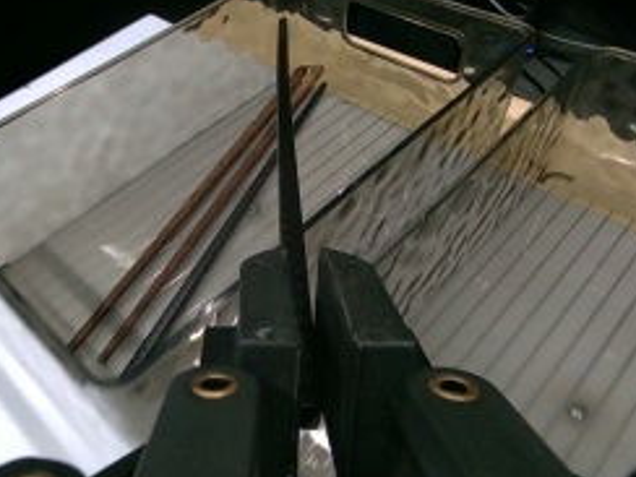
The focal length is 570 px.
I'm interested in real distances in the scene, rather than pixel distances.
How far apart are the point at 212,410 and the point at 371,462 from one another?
26 millimetres

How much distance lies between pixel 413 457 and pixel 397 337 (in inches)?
0.59

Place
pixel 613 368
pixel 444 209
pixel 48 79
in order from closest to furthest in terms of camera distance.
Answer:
pixel 444 209 → pixel 613 368 → pixel 48 79

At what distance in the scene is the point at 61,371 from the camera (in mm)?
248

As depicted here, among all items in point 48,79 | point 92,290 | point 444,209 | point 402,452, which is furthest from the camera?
point 48,79

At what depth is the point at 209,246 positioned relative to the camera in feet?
0.962

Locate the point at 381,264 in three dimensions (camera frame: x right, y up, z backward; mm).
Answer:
(21, -9, -199)

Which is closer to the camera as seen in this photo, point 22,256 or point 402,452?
point 402,452

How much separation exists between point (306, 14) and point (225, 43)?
62mm

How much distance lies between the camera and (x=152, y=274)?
0.927 ft

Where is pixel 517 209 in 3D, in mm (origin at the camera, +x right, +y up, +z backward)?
(102, 15, -312)

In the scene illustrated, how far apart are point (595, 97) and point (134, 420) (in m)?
0.256

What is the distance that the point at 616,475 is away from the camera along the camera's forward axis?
0.223 meters

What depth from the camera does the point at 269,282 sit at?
0.091 meters

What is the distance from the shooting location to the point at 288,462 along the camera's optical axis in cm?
7.6

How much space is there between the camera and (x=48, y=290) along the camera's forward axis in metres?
0.276

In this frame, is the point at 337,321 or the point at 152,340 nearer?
the point at 337,321

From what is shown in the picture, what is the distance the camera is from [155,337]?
257mm

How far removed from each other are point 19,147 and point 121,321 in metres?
0.099

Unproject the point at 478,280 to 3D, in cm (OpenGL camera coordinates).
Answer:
(7.5, -2.0, -28.2)

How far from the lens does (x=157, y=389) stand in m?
0.177

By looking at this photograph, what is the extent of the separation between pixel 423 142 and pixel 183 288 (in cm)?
13.1

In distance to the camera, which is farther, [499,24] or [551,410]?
[499,24]
